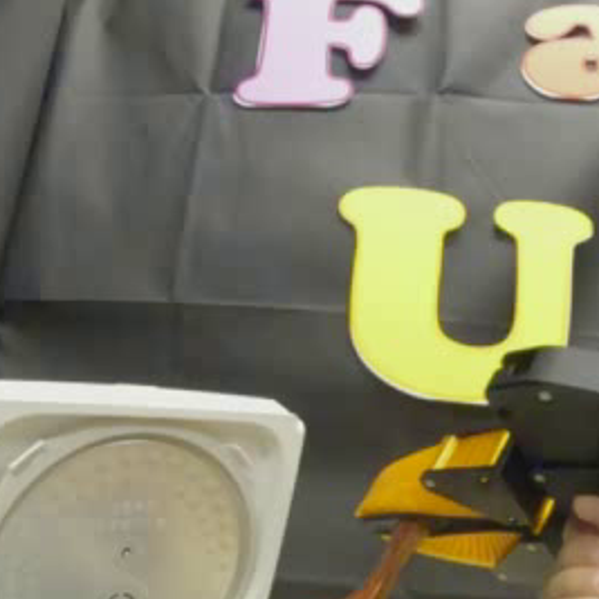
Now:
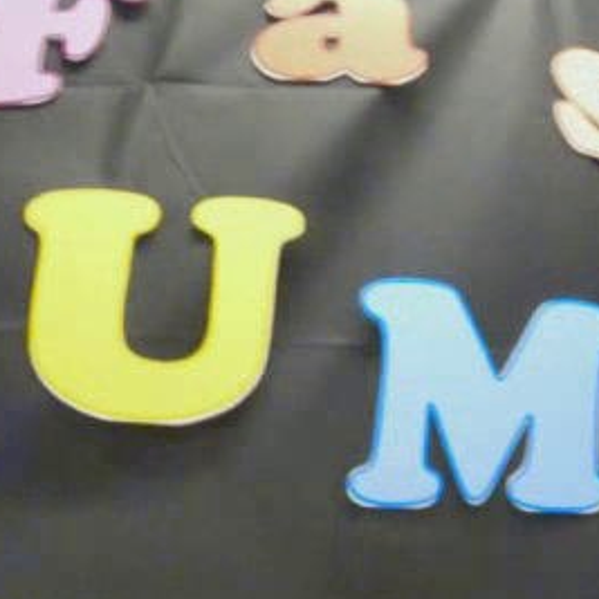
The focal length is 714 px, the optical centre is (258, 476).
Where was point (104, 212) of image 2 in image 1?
[414, 208]
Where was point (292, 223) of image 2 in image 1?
[582, 227]
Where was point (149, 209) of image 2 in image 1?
[454, 208]
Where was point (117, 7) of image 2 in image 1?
[391, 21]
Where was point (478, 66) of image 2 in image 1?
out of view
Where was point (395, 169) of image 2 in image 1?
out of view
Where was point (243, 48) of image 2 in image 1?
[513, 66]
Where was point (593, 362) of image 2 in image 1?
out of view
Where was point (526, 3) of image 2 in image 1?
out of view
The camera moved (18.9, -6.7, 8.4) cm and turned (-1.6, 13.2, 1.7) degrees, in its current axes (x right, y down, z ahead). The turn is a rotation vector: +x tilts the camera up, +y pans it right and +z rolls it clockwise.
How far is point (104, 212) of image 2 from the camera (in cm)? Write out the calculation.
Same point in image 1: (414, 208)
Lens distortion: too large to triangulate
Depth by eye ≈ 85.0 cm
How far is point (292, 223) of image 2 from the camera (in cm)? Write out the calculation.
Same point in image 1: (582, 227)
Lens distortion: too large to triangulate
Depth by eye ≈ 86.1 cm
